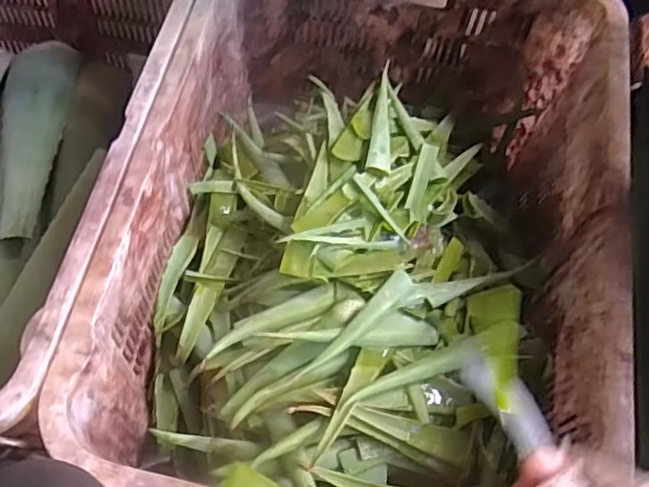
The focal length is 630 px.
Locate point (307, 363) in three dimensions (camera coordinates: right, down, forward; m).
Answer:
(-0.018, 0.122, 0.627)

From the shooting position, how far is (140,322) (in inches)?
26.20

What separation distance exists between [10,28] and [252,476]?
97.3 cm

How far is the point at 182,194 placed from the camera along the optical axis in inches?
29.92

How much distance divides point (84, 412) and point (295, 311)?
0.239 m

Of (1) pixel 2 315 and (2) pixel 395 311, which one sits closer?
(2) pixel 395 311

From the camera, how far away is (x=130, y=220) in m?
0.594

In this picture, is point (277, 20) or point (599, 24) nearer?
point (599, 24)

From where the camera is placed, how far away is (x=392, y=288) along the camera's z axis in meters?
0.673

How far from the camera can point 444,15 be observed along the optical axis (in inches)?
34.65

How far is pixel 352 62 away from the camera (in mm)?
960

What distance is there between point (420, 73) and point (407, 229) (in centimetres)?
32.3

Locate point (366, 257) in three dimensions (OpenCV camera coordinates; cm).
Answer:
(4.2, 1.7, 68.1)

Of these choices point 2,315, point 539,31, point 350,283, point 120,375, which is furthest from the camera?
point 539,31

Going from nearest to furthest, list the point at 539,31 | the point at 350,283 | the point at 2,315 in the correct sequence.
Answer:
the point at 350,283
the point at 2,315
the point at 539,31

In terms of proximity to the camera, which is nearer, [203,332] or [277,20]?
[203,332]

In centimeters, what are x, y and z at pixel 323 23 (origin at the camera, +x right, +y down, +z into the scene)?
(-0.6, -30.3, 91.5)

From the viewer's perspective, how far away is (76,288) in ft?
1.792

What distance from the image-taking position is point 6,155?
86.1 centimetres

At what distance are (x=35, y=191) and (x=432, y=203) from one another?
1.758 ft

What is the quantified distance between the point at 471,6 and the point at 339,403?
1.794ft

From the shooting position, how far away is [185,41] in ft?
2.337

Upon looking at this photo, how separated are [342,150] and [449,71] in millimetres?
279
